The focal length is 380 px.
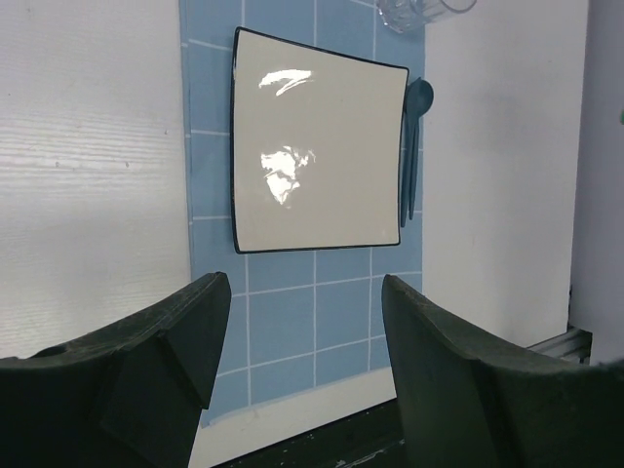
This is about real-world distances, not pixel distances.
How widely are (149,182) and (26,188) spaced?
0.092 meters

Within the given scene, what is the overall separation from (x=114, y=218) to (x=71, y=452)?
1.021ft

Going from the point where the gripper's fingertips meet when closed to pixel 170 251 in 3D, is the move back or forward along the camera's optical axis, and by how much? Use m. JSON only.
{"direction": "forward", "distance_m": 0.211}

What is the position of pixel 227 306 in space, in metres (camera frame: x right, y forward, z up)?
(-0.034, 0.147, -0.027)

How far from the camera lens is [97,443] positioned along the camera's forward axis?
6.6cm

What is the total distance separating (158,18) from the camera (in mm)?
335

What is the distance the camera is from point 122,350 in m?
0.073

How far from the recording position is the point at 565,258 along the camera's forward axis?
73.2 centimetres

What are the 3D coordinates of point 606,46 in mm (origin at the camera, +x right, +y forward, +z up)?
(552, 717, 363)

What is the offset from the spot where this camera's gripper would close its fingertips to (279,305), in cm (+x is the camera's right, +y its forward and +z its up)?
(-3.6, 27.4, -5.9)

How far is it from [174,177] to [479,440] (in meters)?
0.345

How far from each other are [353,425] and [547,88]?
2.059ft

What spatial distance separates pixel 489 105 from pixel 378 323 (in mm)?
368

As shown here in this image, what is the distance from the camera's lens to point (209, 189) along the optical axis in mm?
372

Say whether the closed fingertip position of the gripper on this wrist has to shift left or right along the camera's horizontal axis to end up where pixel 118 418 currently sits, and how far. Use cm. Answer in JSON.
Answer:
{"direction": "left", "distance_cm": 3.1}

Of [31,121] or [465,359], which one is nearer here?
[465,359]

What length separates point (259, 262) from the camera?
0.407 meters

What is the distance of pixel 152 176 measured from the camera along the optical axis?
0.346 m

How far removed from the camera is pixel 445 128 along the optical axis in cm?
52.9

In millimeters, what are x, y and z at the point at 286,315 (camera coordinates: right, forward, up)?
(-34, 429, -87)

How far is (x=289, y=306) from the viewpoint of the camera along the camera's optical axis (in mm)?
431

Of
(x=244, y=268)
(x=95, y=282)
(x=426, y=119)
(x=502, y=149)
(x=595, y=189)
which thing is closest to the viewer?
(x=95, y=282)

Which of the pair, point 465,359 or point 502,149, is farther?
point 502,149

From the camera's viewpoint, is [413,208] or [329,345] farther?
[413,208]

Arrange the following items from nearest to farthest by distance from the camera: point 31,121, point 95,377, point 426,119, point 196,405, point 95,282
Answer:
point 95,377, point 196,405, point 31,121, point 95,282, point 426,119

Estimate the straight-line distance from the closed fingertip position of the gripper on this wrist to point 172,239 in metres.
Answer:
0.249

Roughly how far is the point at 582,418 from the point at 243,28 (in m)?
0.387
